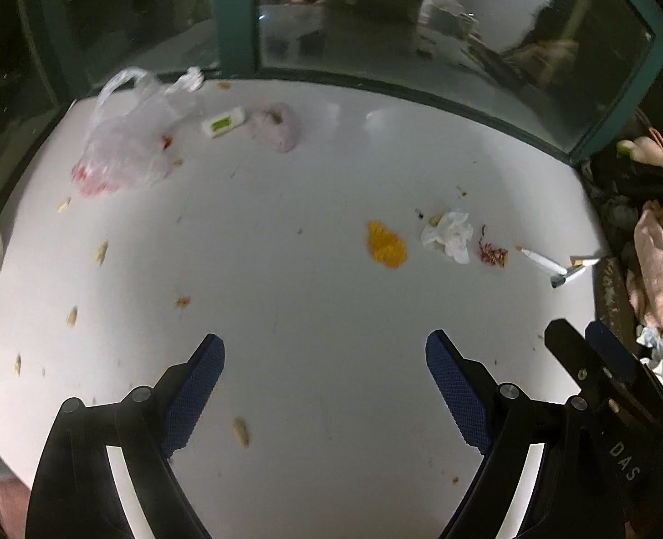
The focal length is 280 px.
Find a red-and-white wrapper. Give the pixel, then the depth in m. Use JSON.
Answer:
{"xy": [492, 253], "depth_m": 0.333}

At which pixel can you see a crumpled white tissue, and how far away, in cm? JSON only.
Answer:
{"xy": [448, 236], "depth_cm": 31.6}

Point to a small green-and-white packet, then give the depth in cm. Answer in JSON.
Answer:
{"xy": [225, 122], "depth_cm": 34.5}

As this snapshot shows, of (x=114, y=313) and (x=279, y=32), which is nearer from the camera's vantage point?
(x=114, y=313)

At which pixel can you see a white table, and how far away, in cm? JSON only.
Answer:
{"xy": [309, 311], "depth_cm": 27.7}

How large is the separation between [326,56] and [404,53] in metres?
0.144

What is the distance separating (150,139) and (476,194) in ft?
1.562

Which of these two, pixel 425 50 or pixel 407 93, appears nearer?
pixel 425 50

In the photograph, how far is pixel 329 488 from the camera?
0.206m

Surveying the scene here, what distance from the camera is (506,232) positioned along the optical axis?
35.6cm

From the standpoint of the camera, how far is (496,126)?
1.536ft

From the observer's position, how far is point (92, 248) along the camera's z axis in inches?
10.52

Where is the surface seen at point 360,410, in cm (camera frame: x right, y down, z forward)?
(2.8, 13.5, 24.2)

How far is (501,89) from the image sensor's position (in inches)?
15.74

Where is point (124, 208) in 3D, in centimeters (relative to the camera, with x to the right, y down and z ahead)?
(-27.9, -8.0, 29.7)

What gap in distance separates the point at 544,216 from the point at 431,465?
0.438 m

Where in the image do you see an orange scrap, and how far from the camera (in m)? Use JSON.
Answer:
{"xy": [386, 245], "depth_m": 0.317}

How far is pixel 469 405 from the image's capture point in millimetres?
72

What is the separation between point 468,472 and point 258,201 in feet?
1.312

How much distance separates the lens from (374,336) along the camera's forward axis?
0.274 metres

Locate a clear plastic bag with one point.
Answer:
(122,147)

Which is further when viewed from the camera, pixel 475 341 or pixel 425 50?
pixel 425 50

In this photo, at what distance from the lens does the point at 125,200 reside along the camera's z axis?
0.988 feet
